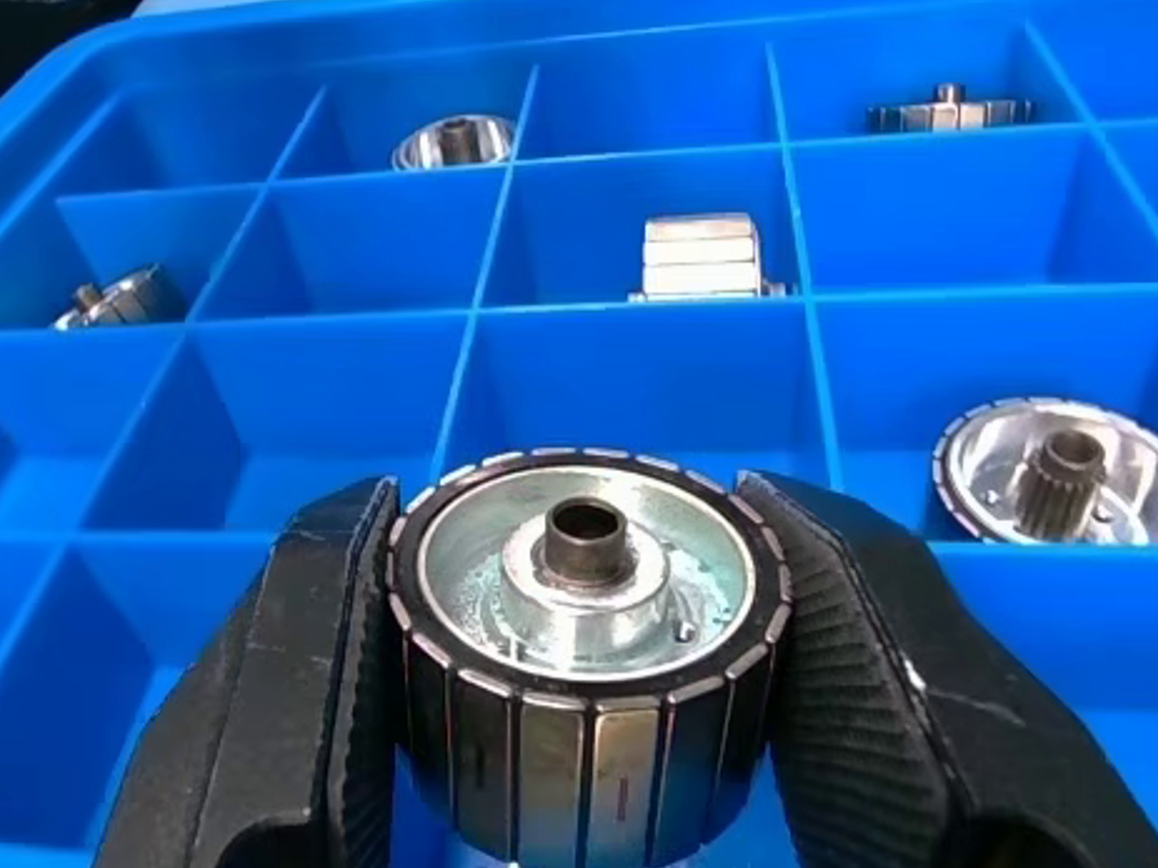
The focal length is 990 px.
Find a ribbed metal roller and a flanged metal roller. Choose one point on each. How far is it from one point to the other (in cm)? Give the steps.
Ribbed metal roller: pixel (591, 601), depth ≈ 7.7 cm
Flanged metal roller: pixel (1029, 471), depth ≈ 13.6 cm
Offset across the image ≈ 7.0 cm
Depth offset = 13.6 - 7.7 = 5.9 cm
Distance = sqrt(offset across the image^2 + depth offset^2) = sqrt(7.0^2 + 5.9^2) = 9.2 cm
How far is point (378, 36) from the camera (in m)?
0.221
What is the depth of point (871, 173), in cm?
17.9
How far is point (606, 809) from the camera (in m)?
0.075
